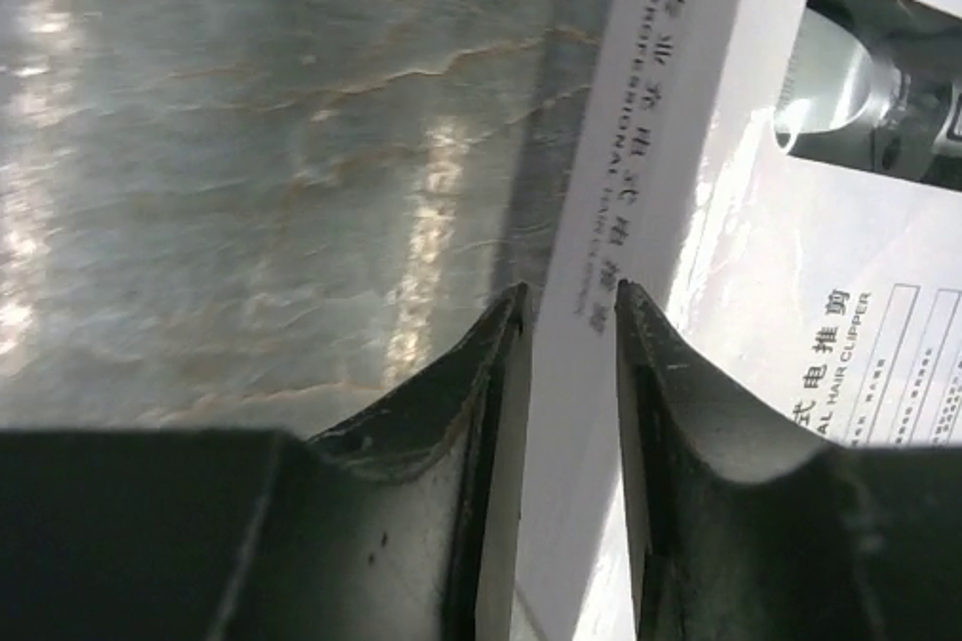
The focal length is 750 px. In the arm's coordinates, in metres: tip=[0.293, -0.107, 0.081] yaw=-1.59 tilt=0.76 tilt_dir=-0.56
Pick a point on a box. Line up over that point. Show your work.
Box: at (881, 141)
Spot straight below the gripper: (461, 217)
Error right in the image ≈ 0.095 m
Error up in the image ≈ 0.024 m
Image right, in the arm's axes = (cos(yaw), sin(yaw)) = (cos(-1.59), sin(-1.59)) = (-0.019, -1.000)
Image up, in the arm's axes = (-sin(yaw), cos(yaw)) = (1.000, -0.019)
Move = error right · image right + error up · image up = 0.095 · (-0.019, -1.000) + 0.024 · (1.000, -0.019) = (0.022, -0.095) m
Goal = tip + move = (0.293, -0.107) + (0.022, -0.095) = (0.315, -0.202) m
Distance to move = √(0.022² + (-0.095)²) = 0.098 m
Lined up to begin with (within 0.02 m)? 0.098 ≥ 0.02, so no
